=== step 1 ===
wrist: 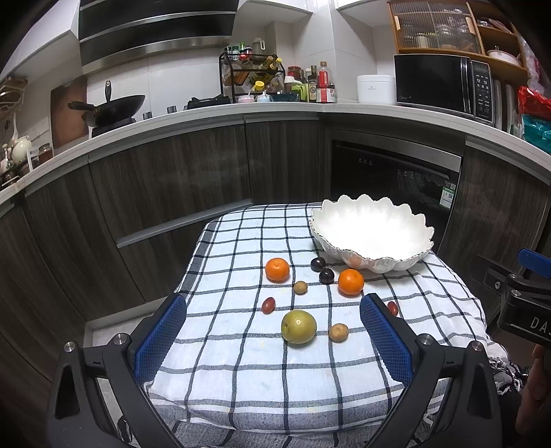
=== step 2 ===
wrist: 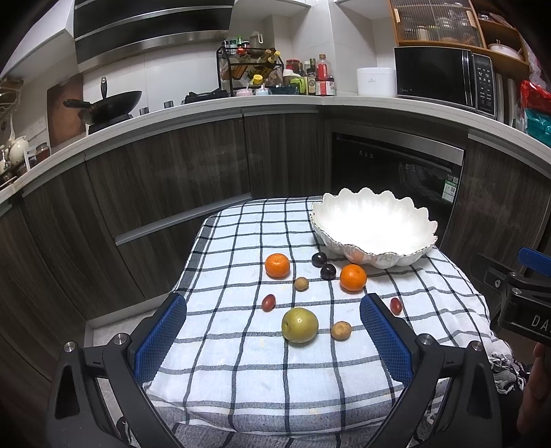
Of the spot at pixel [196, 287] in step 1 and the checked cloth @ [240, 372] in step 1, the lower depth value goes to the checked cloth @ [240, 372] in step 1.
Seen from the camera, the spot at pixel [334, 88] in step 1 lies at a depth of 844 millimeters.
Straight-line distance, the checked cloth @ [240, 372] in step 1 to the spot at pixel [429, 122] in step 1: 752 millimeters.
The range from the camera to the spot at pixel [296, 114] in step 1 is 786 millimeters.
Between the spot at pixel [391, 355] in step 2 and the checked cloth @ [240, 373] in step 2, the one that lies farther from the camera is the checked cloth @ [240, 373] in step 2.
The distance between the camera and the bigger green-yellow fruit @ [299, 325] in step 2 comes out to 240 millimeters.
